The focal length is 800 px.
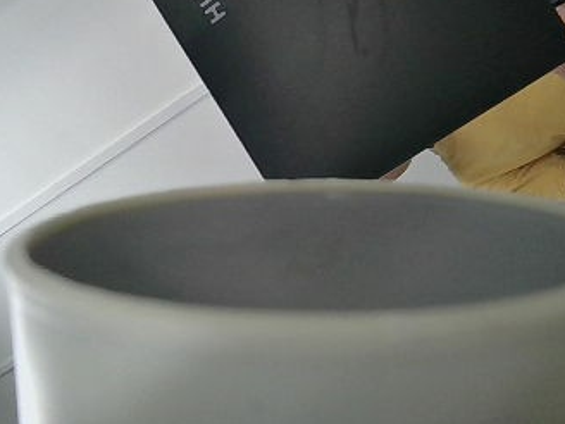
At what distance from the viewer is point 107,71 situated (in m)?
2.55

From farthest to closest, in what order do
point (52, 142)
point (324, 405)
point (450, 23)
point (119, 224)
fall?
1. point (52, 142)
2. point (450, 23)
3. point (119, 224)
4. point (324, 405)

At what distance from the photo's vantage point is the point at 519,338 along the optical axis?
80mm

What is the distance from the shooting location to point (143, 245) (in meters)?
0.13

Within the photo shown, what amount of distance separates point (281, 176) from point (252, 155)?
3.5cm

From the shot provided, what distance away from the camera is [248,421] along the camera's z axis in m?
0.07

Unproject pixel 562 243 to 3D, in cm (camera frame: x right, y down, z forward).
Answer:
(4.5, 0.5, 13.2)

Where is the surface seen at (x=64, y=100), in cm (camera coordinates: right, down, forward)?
(-71.6, -36.5, 256.9)

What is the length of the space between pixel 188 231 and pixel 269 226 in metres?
0.01

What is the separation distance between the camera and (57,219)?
0.12 m

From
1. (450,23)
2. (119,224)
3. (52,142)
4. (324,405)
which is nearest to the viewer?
(324,405)

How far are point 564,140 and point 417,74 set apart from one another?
34.51 inches

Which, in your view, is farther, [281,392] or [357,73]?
[357,73]

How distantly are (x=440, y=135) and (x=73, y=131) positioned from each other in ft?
6.67

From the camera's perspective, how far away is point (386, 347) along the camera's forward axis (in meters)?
0.07

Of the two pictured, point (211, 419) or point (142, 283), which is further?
point (142, 283)

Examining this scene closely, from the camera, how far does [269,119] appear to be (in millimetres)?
771

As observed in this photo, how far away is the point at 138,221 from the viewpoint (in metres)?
0.13

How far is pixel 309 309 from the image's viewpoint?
140mm

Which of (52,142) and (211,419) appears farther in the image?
(52,142)

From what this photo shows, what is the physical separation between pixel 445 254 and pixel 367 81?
2.103ft

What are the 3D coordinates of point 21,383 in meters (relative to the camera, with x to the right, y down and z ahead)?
(-0.030, 0.020, 0.091)
